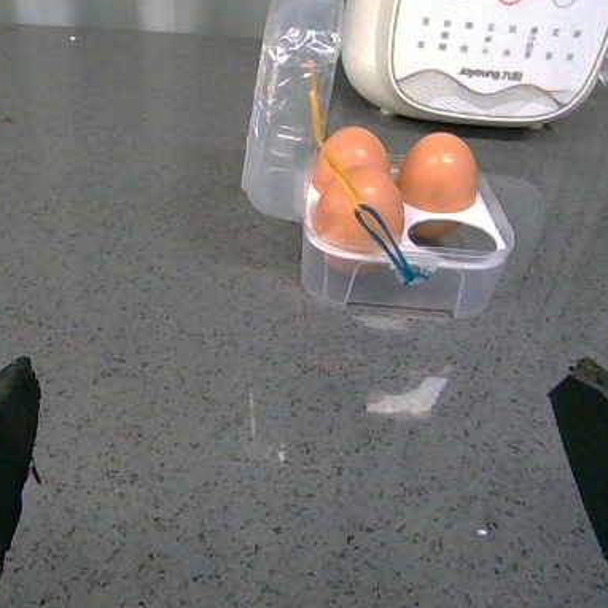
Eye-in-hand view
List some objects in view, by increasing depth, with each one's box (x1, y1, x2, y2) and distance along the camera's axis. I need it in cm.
yellow blue string: [307, 60, 430, 285], 29.3 cm
clear plastic egg container: [301, 175, 514, 317], 29.4 cm
brown egg: [314, 166, 404, 250], 29.7 cm
brown egg: [398, 132, 479, 240], 32.6 cm
brown egg: [312, 126, 390, 193], 33.0 cm

